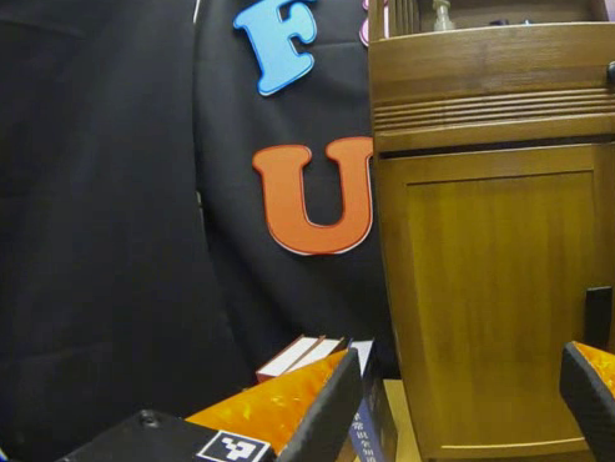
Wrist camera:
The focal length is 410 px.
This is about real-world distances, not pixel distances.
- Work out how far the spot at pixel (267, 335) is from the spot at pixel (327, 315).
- 19.7 centimeters
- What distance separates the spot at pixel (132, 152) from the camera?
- 82.0 centimeters
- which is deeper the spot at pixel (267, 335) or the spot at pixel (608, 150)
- the spot at pixel (267, 335)
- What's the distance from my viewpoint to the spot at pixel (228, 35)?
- 96.0 centimeters
